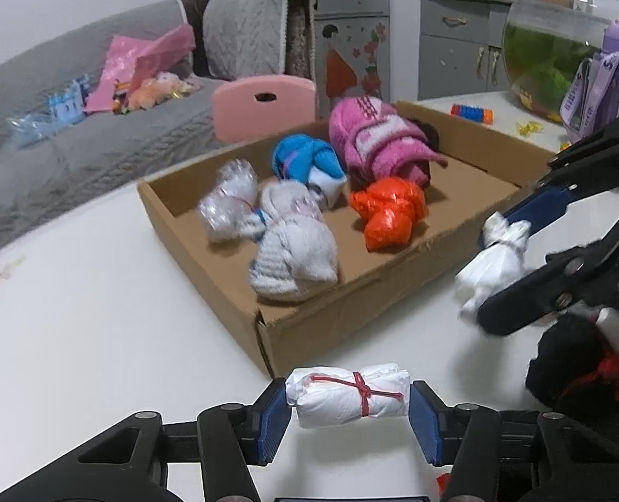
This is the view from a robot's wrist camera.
- Can you see a cardboard box?
- Yes.
- Check whether the distance from the camera to the white table at (65, 321) exceeds 10 centimetres.
- Yes.
